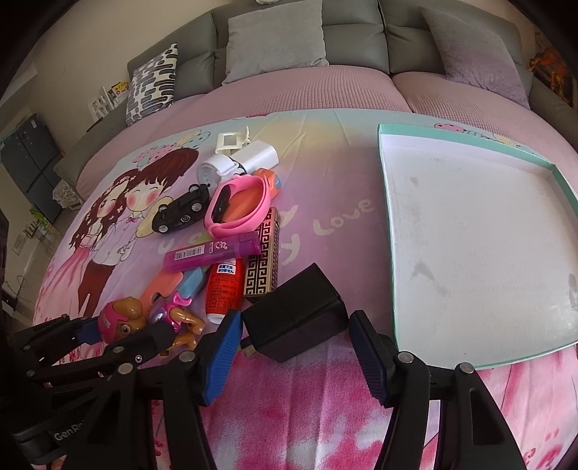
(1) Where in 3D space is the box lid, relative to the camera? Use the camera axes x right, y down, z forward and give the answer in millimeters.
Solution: [148, -20, 142]
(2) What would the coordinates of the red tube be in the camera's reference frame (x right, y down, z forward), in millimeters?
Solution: [-49, 22, 152]
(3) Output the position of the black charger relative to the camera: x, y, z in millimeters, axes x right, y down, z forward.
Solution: [1, 31, 104]
